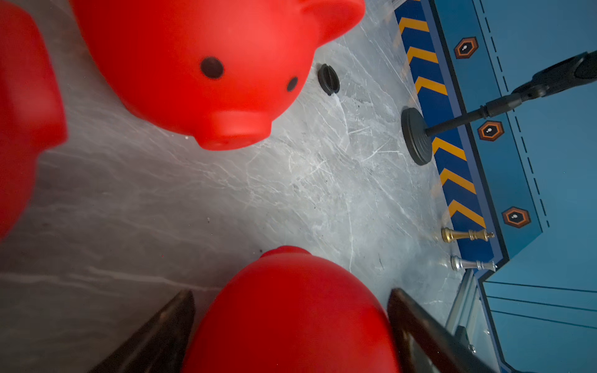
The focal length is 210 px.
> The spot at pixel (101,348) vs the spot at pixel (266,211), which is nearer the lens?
the spot at pixel (101,348)
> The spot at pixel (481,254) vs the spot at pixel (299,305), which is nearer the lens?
the spot at pixel (299,305)
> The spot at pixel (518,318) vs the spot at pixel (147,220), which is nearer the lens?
the spot at pixel (147,220)
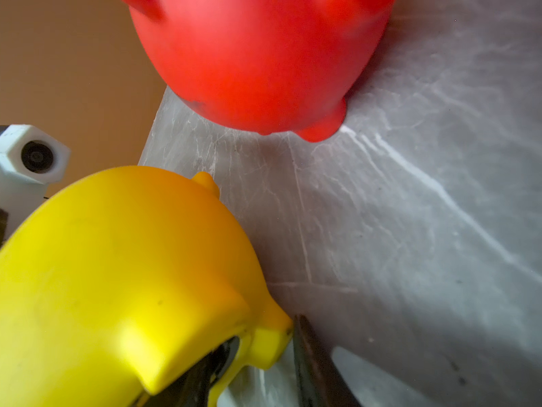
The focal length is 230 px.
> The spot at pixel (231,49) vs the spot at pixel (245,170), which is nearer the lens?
the spot at pixel (231,49)
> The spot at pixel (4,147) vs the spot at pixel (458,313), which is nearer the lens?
the spot at pixel (458,313)
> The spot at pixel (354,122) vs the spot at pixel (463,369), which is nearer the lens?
the spot at pixel (463,369)
